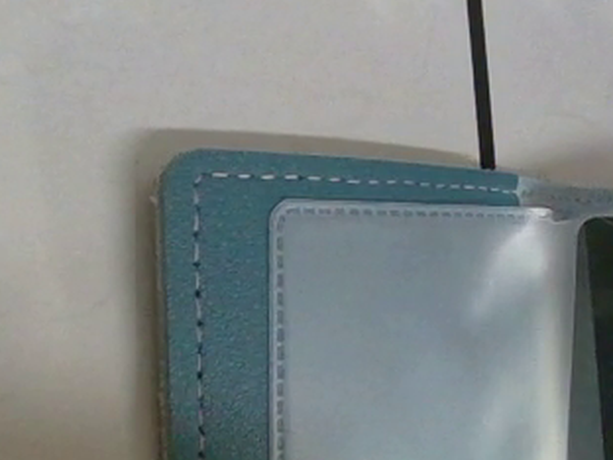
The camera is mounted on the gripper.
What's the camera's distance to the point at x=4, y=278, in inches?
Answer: 3.0 in
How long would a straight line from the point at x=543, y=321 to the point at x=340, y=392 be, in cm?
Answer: 4.1 cm
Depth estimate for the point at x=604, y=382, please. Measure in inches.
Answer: 4.5 in
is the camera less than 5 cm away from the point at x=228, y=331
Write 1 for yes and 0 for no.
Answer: 0
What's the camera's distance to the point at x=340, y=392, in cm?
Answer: 9.5 cm
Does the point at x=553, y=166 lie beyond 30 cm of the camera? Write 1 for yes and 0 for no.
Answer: 0
